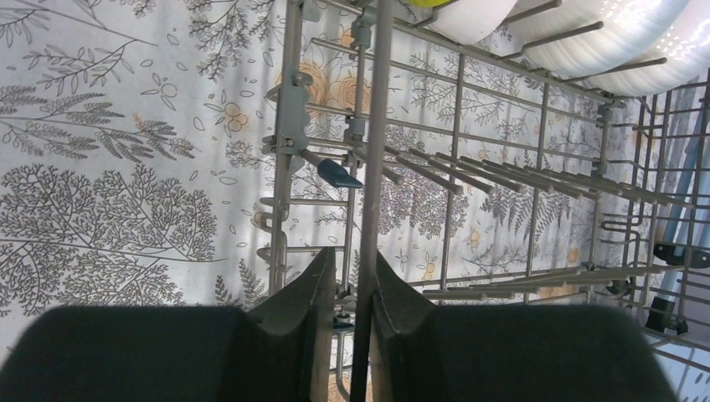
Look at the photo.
How far from the camera would you say the spot at pixel (539, 75) is (cm)? Answer in a sentence.
The spot at pixel (539, 75) lies at roughly 37.4 centimeters from the camera.
What's the depth of the spot at pixel (407, 46) in this frame (cm)? Answer in a sentence.
From the viewpoint of this photo, the spot at pixel (407, 46) is 29.0 centimeters away.
Can you estimate how far the spot at pixel (620, 248) is from the spot at pixel (186, 248) (cm)? Answer in a sentence.
The real-world distance between the spot at pixel (186, 248) and the spot at pixel (620, 248) is approximately 55.5 centimeters.
From the camera, how far is the spot at pixel (209, 272) (cm)? Answer in a sentence.
Relative to the camera, the spot at pixel (209, 272) sits at a depth of 23.2 centimeters.
What is the distance between the spot at pixel (407, 46) and the spot at pixel (172, 61), measured point to point (cm)? Answer in a sentence.
distance from the spot at pixel (407, 46) to the spot at pixel (172, 61) is roughly 17.5 centimeters
When you look at this photo, can you tell me which of the two, the spot at pixel (620, 248) or the spot at pixel (632, 73), is positioned farther away from the camera that took it? Answer in a sentence.
Comparing how far the spot at pixel (620, 248) and the spot at pixel (632, 73) are from the camera, the farther is the spot at pixel (620, 248).
From the camera's point of view, is the spot at pixel (172, 61) more than 9 centimeters away? (yes/no)
yes
Range to the spot at pixel (186, 248) (cm)? Answer in a sentence.
The distance from the camera to the spot at pixel (186, 248) is 22.3 centimeters.
